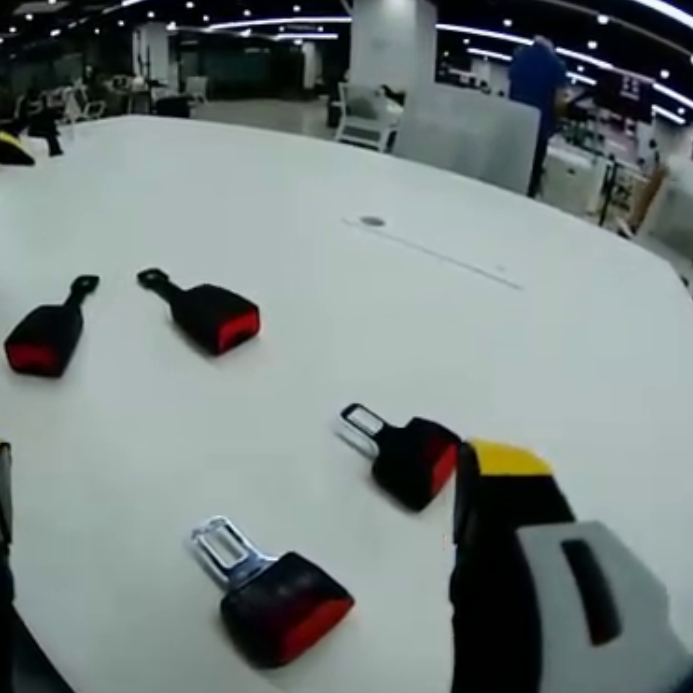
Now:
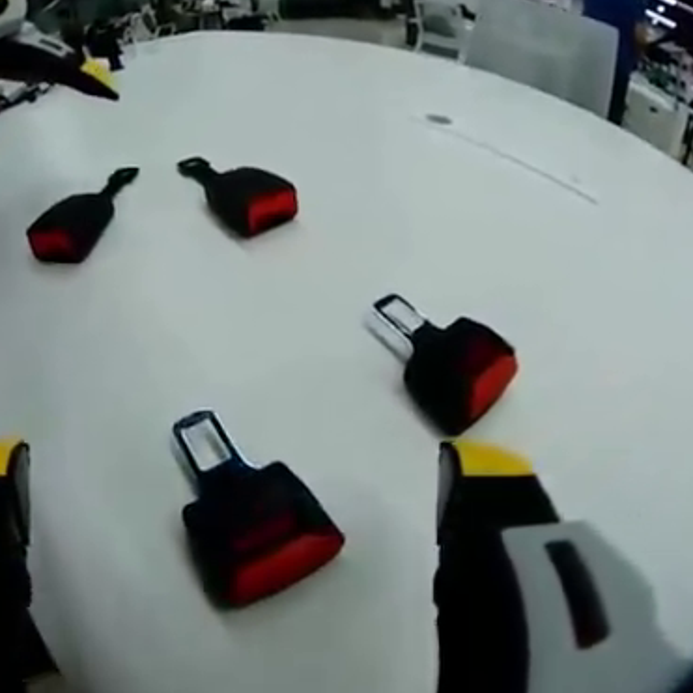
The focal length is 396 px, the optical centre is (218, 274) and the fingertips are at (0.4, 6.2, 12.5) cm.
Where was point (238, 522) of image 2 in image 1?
[272, 599]
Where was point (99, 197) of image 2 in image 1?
[67, 308]
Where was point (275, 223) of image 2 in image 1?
[240, 340]
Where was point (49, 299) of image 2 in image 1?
[36, 414]
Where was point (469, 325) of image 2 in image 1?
[422, 423]
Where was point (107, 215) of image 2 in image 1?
[78, 328]
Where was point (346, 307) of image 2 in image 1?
[313, 416]
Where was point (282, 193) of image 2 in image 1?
[247, 313]
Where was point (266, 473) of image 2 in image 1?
[282, 562]
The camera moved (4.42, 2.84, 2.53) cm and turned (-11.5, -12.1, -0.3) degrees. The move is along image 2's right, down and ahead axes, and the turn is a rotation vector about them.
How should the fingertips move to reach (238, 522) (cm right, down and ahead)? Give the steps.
In image 1: (272, 599)
Lens distortion: too large to triangulate
Estimated depth ≈ 11.5 cm
Right of the camera ≈ 0.7 cm
Down from the camera ≈ 8.4 cm
Offset = (right, down, depth) - fingertips = (0.7, 8.4, 11.5) - (0.4, 6.2, 12.5) = (0.3, 2.2, -1.0) cm
Would the fingertips close on that exact spot? no
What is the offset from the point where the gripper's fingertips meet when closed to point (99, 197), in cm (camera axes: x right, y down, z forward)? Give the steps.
In image 1: (67, 308)
Lens distortion: small
Corrected for the turn = (67, 308) rotated by (11.5, 12.1, 0.3) degrees = (157, 228)
Disparity in x = 157 - 99 = 58 px
Pixels from centre = 157 - 218 = -61 px
Depth = (focal length × move right - pixels from centre × move ahead) / disparity = (396 × 4.42 - (-61) × 2.53) / 58 = (1750.32 - (-154.33)) / 58 = 1904.65 / 58 = 32.8 cm
Right of the camera ≈ -10.2 cm
Down from the camera ≈ -6.7 cm
Offset = (right, down, depth) - fingertips = (-10.2, -6.7, 32.8) - (0.4, 6.2, 12.5) = (-10.6, -12.9, 20.3) cm
Would the fingertips close on that exact spot? no
